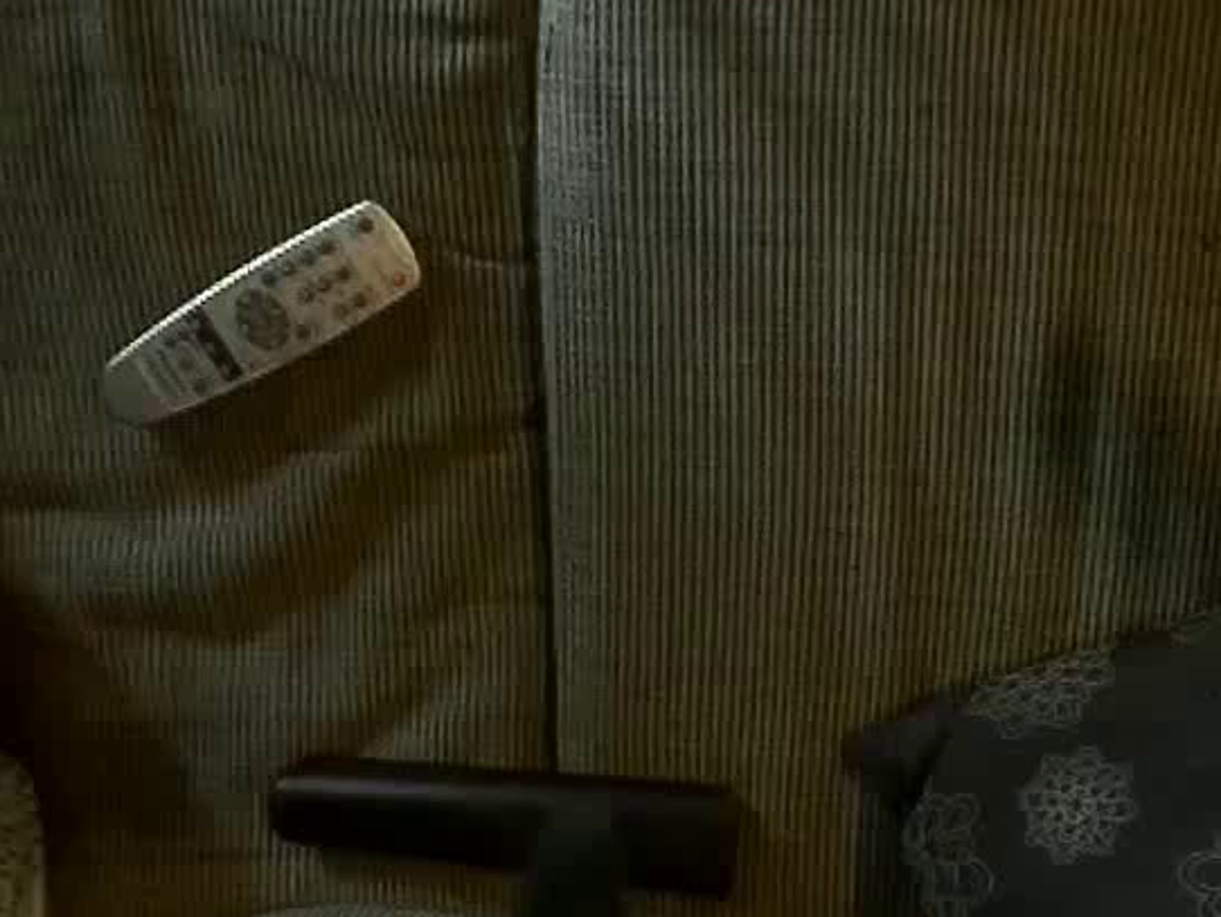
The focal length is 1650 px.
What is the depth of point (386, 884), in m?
0.88
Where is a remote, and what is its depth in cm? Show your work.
Location: (339, 269)
Edges: (107, 401), (404, 239)
Apparent size = √((404 - 107)² + (401 - 239)²) = 338 px
Actual size ≈ 17.1 cm
Distance from the camera = focal length · actual size / apparent size = 1650 · 17.1 / 338 = 83.5 cm
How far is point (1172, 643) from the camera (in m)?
0.76
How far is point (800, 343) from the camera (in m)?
0.76
